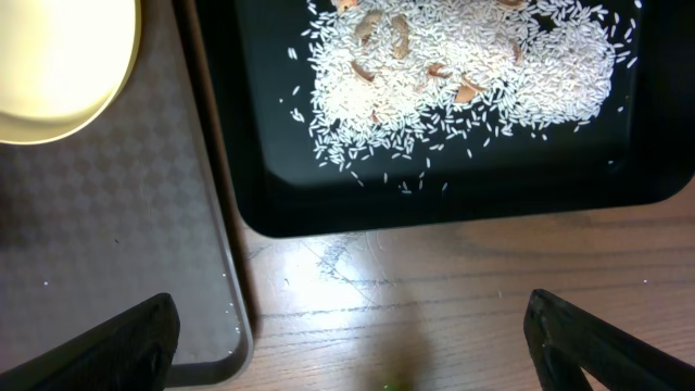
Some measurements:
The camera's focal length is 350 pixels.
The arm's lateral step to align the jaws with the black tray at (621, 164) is 18.8 centimeters to the right.
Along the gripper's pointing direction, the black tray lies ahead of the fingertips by 15.4 centimeters.
